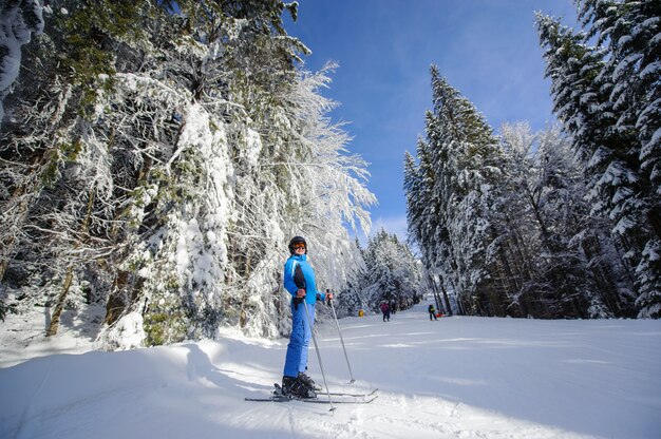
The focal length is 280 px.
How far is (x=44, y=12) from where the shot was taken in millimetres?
6914

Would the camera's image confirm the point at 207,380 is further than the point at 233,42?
No

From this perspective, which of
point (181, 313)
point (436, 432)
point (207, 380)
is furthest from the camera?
point (181, 313)

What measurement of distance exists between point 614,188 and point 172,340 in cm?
1698

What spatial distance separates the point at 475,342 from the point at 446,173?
53.0 ft

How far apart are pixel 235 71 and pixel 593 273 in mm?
22574

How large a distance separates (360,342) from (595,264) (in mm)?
17297

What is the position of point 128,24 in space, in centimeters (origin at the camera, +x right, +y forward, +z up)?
(-422, 589, 407)

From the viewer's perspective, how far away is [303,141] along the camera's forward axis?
9.84 m

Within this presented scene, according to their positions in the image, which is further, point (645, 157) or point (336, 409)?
point (645, 157)

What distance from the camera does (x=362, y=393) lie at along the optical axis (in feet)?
11.7

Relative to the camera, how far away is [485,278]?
18.2 metres

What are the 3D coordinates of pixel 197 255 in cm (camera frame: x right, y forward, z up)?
(-290, 618, -80)

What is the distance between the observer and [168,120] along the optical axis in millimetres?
9336

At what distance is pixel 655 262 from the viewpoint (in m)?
11.0

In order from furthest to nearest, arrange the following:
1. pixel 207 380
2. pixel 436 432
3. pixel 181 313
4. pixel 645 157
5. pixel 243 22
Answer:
pixel 645 157
pixel 243 22
pixel 181 313
pixel 207 380
pixel 436 432

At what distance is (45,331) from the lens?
381 inches

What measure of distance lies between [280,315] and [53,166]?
8.91 metres

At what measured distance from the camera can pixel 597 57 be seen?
13266 millimetres

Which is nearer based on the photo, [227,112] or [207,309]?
[207,309]

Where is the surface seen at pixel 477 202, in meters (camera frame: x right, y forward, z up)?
(9.52, 18.25, 1.13)

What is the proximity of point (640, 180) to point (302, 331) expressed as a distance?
608 inches

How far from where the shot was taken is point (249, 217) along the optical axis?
8945 millimetres
